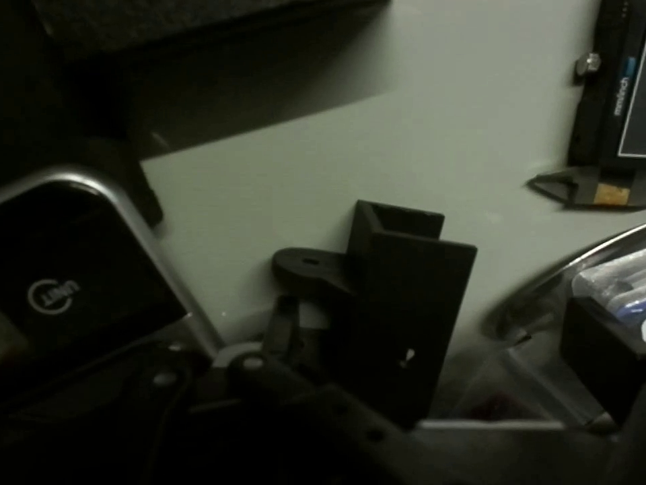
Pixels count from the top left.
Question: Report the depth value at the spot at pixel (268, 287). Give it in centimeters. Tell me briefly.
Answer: The spot at pixel (268, 287) sits about 18 cm away.

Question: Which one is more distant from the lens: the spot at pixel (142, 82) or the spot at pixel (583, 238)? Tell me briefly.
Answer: The spot at pixel (583, 238).

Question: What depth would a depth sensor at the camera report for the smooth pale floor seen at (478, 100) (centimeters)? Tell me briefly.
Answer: Depth: 16 cm.

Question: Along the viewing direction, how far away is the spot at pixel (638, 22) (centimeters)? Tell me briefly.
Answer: The depth is 14 cm.

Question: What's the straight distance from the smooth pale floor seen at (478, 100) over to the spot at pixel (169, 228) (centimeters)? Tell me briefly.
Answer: Around 11 cm, point to point.

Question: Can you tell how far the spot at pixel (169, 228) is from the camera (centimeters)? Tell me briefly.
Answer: Looks like 17 cm.

